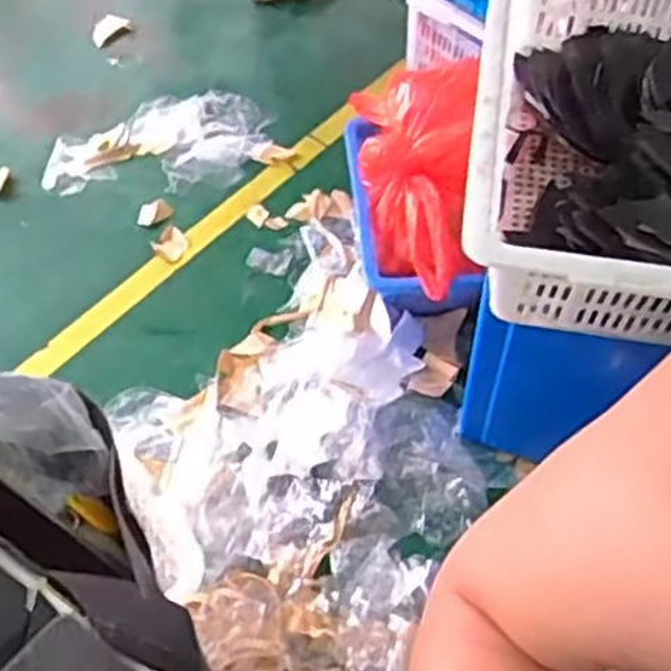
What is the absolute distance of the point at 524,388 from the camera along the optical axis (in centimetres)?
126.0

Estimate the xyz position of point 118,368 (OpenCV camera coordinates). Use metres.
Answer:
(-0.320, 0.049, 1.330)

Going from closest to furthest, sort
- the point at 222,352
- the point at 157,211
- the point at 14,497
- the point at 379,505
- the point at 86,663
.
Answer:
the point at 86,663
the point at 14,497
the point at 379,505
the point at 222,352
the point at 157,211

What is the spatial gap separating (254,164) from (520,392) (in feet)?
2.088

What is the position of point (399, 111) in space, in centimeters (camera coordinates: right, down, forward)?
(9.9, -34.0, 133.3)

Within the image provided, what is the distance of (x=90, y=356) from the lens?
1.333 metres

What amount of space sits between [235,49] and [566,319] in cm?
114.9

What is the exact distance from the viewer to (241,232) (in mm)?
1470

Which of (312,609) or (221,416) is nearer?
(312,609)

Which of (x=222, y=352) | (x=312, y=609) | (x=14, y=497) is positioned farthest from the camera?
(x=222, y=352)

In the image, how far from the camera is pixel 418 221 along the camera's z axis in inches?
51.03

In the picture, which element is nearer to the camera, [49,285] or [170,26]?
[49,285]

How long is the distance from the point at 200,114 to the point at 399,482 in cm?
82.8

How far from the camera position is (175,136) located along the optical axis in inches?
64.20

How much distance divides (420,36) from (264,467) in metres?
0.783

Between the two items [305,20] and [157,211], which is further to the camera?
[305,20]

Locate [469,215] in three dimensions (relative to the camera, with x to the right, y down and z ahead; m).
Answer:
(0.113, -0.100, 0.732)

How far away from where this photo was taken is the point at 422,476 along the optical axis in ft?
4.016

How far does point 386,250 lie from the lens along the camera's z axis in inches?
52.50

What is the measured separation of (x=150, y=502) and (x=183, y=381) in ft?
0.966

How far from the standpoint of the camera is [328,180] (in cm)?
152.3

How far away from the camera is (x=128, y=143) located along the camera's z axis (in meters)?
1.612

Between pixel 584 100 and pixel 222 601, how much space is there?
2.331ft
